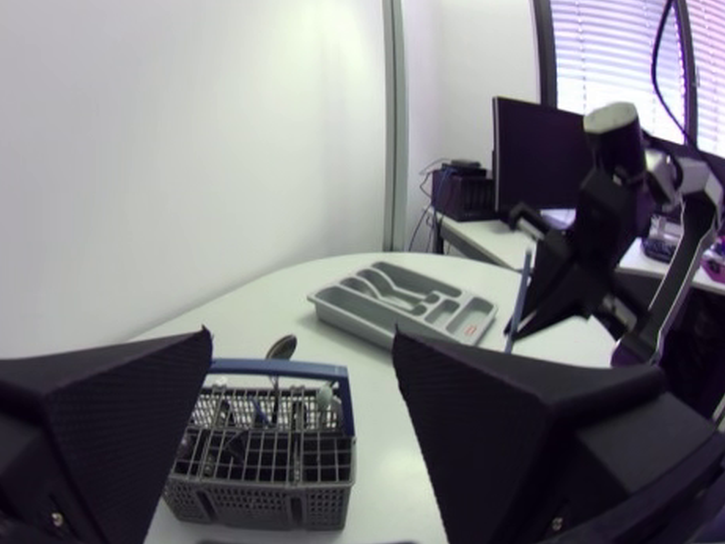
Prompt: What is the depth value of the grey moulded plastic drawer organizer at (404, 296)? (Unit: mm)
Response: 876 mm

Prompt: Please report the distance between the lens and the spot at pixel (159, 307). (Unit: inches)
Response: 29.0 in

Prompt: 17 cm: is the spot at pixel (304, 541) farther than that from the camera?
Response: Yes

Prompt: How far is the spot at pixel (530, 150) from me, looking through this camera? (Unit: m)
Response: 1.294 m

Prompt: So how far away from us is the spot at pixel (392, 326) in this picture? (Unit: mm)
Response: 760 mm

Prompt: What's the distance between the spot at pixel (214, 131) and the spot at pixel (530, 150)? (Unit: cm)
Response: 119.5 cm

